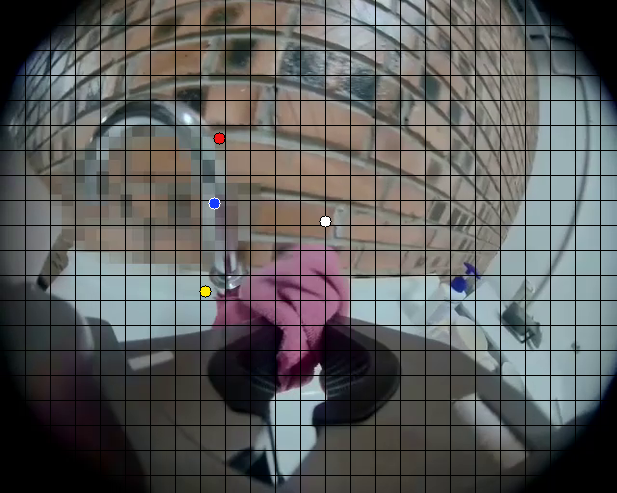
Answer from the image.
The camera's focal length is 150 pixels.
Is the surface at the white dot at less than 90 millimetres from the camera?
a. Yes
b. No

b.

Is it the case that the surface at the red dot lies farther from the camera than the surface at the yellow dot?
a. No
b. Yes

a.

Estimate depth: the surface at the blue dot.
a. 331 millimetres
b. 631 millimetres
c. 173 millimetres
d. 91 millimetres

d.

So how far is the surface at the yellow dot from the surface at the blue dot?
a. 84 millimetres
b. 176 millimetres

b.

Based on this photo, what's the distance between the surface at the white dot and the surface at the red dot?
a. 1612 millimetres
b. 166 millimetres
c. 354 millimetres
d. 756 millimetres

b.

